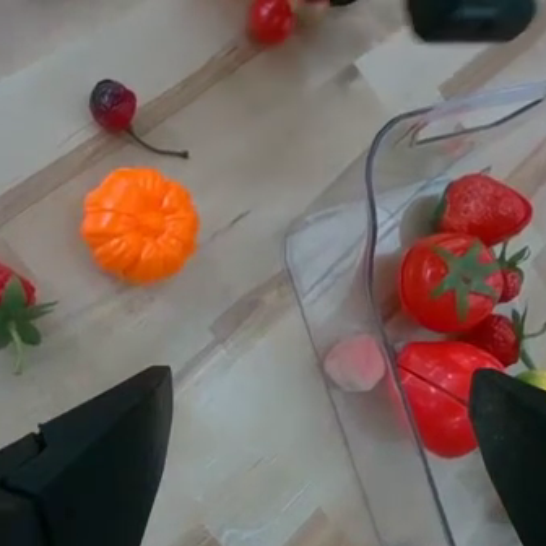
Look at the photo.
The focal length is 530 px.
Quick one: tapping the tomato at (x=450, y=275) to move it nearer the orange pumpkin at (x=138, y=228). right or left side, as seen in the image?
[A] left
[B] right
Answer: B
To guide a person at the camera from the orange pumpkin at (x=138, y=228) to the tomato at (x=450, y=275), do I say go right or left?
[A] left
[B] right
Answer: B
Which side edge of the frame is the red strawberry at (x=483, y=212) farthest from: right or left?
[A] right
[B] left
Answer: B
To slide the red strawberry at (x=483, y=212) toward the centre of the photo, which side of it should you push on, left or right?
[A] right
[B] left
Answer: A
